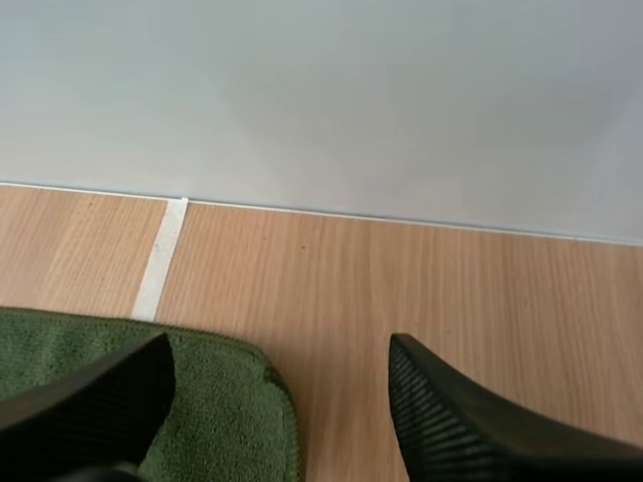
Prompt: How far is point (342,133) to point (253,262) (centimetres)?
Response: roughly 8.6 cm

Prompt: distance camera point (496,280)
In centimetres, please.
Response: Roughly 18.3 cm.

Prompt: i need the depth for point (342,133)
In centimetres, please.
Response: Roughly 14.0 cm from the viewpoint.

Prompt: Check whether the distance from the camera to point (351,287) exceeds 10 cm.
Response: Yes.

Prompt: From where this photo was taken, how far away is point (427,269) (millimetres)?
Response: It's roughly 188 mm from the lens.

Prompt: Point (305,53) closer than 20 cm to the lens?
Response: Yes.

